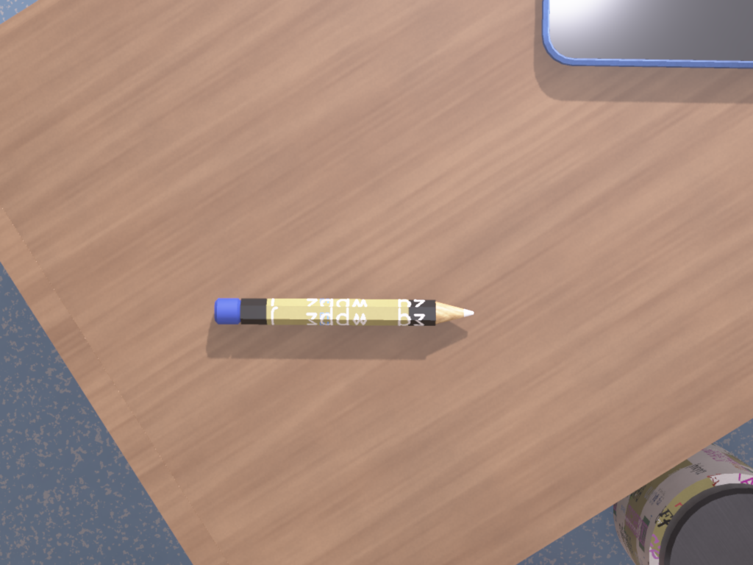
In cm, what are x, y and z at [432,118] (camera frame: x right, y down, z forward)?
(1.9, -5.6, 55.0)

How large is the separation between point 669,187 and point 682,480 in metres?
0.16

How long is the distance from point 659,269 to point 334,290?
11.1cm

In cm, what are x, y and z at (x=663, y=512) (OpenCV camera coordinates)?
(11.5, 9.2, 64.8)

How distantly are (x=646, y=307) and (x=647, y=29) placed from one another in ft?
0.31

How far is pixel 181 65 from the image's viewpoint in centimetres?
54.9

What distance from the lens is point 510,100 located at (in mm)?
549

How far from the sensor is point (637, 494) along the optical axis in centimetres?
70.2

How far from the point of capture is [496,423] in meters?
0.55

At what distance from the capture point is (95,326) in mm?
553

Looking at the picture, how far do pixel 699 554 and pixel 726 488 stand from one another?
0.03m

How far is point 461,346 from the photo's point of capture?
553 mm

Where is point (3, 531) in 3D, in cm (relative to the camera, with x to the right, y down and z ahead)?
(-17.4, 11.6, 75.5)

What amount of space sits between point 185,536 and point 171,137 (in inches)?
5.38

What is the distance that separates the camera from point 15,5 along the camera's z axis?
2.441ft

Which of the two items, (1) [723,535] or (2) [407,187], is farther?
(1) [723,535]

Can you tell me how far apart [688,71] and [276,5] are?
0.14m

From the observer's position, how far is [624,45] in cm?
54.0

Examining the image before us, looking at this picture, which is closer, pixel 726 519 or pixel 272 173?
pixel 272 173

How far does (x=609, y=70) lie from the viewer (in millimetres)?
549
